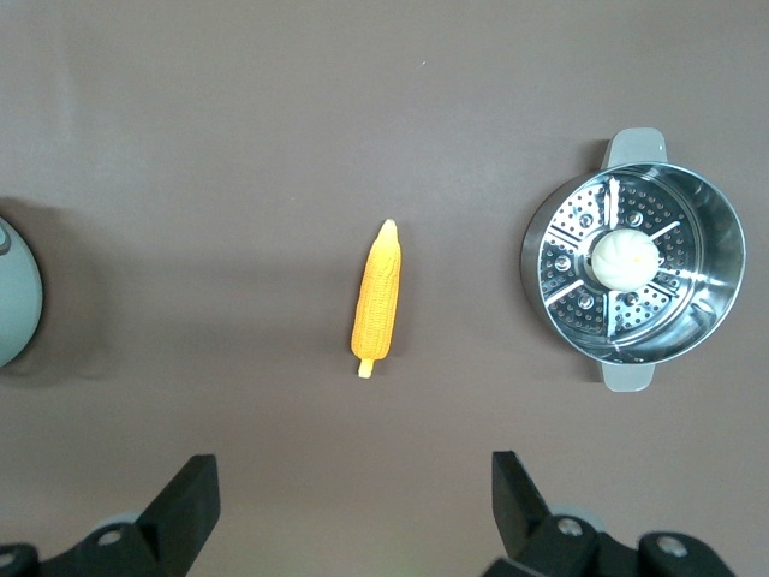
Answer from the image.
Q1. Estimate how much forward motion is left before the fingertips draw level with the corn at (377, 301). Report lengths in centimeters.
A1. The corn at (377, 301) is 40.6 cm ahead.

